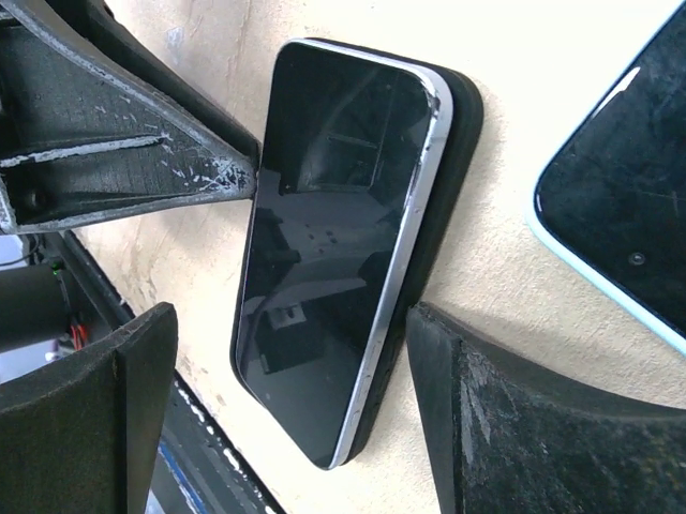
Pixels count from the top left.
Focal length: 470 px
In the left-right direction, the phone case at 463,117 is displaced from the claw by 5 centimeters right.
Along the camera's viewing axis, the phone case at 463,117 is 12 centimeters out.
